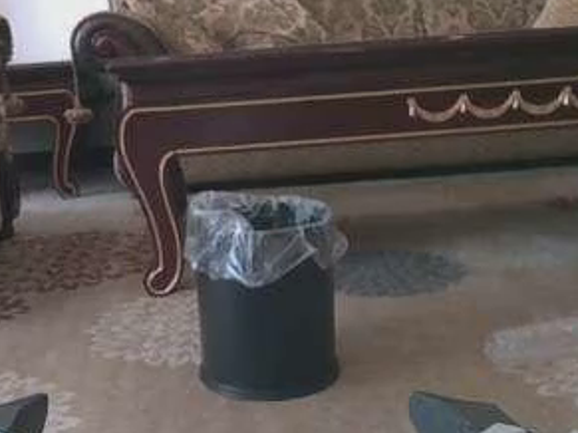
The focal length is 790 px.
| closer to camera (the spot at column 433, row 26 vs the spot at column 217, row 72) | spot at column 217, row 72 |
| which farther the spot at column 247, row 80 or the spot at column 499, row 205 | spot at column 499, row 205 |
| the spot at column 459, row 201 distance to camera (metres) | 2.50 |
| depth to the spot at column 261, row 90 (metres) | 1.64 |
| d(the spot at column 499, row 205, the spot at column 217, row 72) (metres) | 1.17 |
| measured depth of the spot at column 314, row 38 (metres) | 3.13 |
